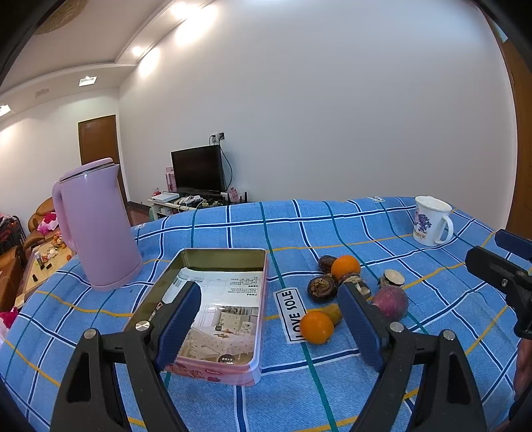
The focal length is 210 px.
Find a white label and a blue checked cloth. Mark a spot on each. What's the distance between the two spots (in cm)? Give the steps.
White label: pixel (291, 308), depth: about 25.8 cm
Blue checked cloth: pixel (313, 387), depth: about 15.0 cm
Difference across the image: about 4.8 cm
Depth difference = 25.8 - 15.0 = 10.8 cm
Distance = sqrt(difference across the image^2 + depth difference^2) = sqrt(4.8^2 + 10.8^2) = 11.8 cm
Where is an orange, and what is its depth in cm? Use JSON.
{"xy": [316, 327], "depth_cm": 19.8}
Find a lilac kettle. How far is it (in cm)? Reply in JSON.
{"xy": [93, 221], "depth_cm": 24.8}
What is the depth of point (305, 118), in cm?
131.0
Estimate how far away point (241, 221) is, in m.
0.44
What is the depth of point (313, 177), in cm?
145.9
